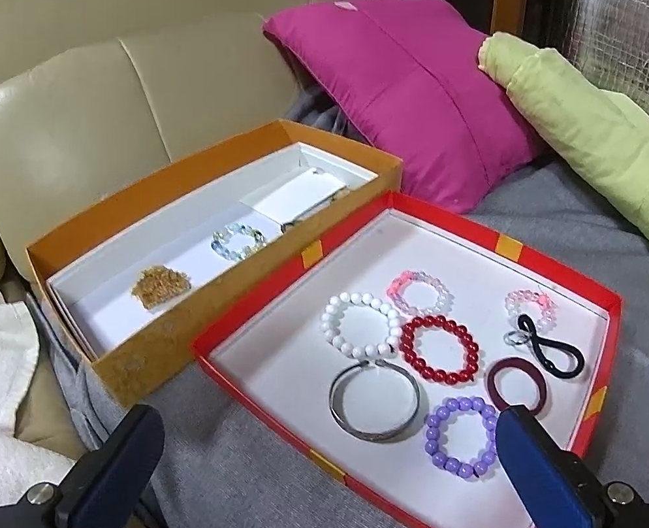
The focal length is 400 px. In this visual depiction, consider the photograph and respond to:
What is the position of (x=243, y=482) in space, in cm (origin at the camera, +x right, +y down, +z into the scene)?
(-5.3, 14.1, 22.9)

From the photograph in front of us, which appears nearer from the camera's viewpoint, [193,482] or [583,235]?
[193,482]

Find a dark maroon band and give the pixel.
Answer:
(517, 385)

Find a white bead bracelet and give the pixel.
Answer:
[360, 325]

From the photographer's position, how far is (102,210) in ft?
1.20

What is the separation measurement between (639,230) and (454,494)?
1.533ft

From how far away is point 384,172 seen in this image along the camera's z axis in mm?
399

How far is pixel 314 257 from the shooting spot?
1.155 ft

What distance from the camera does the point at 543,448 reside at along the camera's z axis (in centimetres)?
7.7

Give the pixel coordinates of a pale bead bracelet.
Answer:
[237, 242]

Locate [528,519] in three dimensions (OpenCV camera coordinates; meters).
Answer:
(0.123, 0.151, 0.181)

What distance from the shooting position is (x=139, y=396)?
0.856 ft

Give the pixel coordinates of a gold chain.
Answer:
(159,287)

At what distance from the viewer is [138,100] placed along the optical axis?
42.7 centimetres

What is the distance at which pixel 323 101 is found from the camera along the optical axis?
57.2cm

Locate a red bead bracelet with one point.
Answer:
[440, 349]

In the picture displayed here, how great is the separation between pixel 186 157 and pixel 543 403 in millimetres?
454

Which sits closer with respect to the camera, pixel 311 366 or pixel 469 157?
pixel 311 366

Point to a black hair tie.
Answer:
(550, 349)

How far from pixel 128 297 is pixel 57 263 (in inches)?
3.85

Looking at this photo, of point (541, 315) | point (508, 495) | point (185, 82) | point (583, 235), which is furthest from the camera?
point (185, 82)

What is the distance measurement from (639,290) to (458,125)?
289mm

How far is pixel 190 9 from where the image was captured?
0.50 meters
